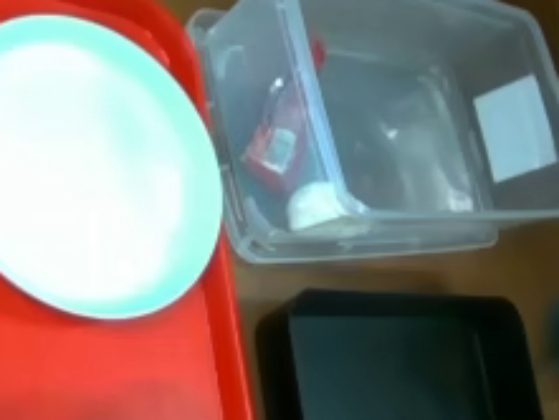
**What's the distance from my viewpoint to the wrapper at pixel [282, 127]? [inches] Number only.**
20.6

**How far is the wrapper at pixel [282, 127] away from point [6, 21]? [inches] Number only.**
7.0

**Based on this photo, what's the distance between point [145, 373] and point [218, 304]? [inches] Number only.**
2.7

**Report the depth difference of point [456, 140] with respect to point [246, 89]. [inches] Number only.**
8.5

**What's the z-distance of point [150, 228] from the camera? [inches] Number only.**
20.0

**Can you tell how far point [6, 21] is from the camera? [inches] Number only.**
19.2

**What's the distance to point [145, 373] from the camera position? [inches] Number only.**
18.7

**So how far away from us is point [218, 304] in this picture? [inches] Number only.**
20.4

